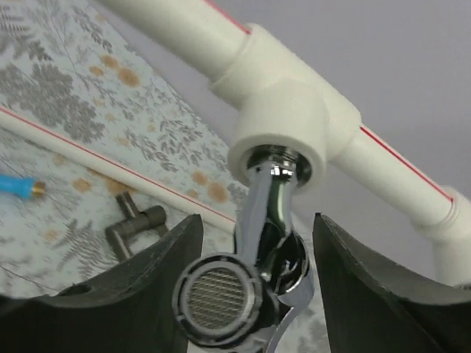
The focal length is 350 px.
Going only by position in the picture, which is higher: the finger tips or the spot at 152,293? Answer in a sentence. The finger tips are higher in the picture.
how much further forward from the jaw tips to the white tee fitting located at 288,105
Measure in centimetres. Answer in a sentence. Only counting the approach direction, the white tee fitting located at 288,105 is forward of the fingertip plane by 2.2 centimetres.
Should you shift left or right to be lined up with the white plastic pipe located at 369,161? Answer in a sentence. For alignment with the white plastic pipe located at 369,161, the direction of travel is right.
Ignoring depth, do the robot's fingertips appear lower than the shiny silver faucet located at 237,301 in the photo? No.
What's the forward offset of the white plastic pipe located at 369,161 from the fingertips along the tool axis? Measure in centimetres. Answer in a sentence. Along the gripper's pointing direction, the white plastic pipe located at 369,161 lies ahead of the fingertips by 3.3 centimetres.
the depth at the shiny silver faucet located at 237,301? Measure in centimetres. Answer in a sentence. By my estimate, the shiny silver faucet located at 237,301 is 8.1 centimetres from the camera.
